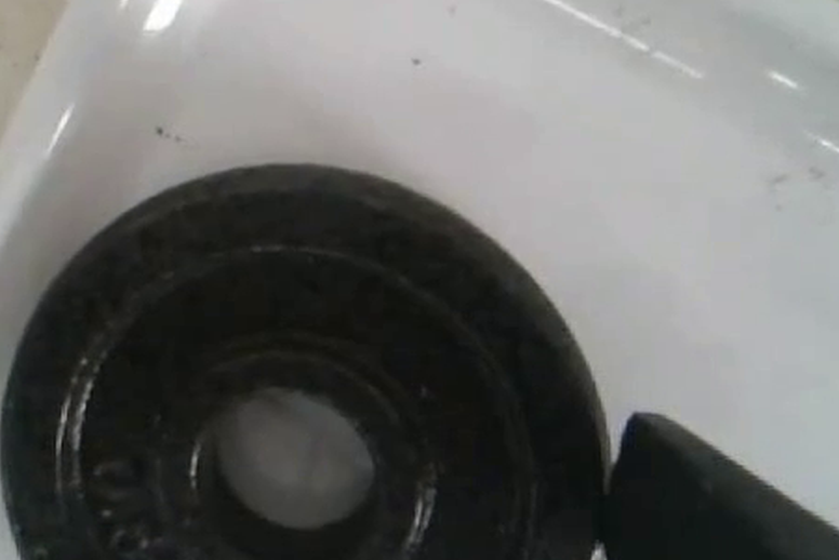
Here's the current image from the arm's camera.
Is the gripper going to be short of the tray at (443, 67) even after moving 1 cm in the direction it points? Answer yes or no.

Yes

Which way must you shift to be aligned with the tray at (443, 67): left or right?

Right

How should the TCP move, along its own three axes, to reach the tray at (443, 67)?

Right: 2.3 cm; up: 4.8 cm; forward: 3.1 cm

